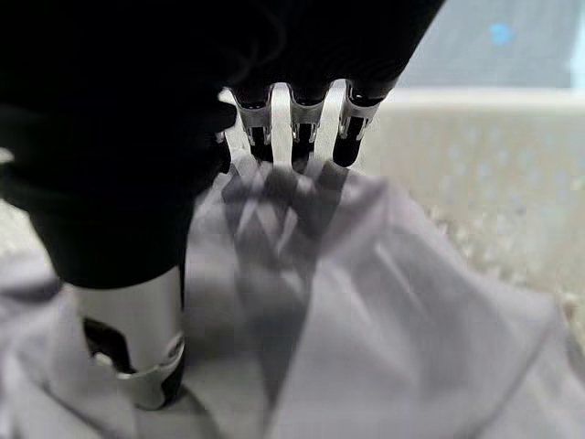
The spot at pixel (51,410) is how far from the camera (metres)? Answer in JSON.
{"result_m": 0.076}

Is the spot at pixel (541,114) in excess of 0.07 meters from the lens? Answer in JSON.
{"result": true}

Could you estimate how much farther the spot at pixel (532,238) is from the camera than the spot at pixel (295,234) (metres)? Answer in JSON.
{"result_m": 0.043}

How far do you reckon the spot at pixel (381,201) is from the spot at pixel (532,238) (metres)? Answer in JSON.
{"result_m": 0.100}

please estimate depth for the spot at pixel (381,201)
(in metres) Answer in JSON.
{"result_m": 0.127}

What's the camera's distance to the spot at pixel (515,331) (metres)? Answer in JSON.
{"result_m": 0.105}

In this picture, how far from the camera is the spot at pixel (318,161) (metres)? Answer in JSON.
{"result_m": 0.132}

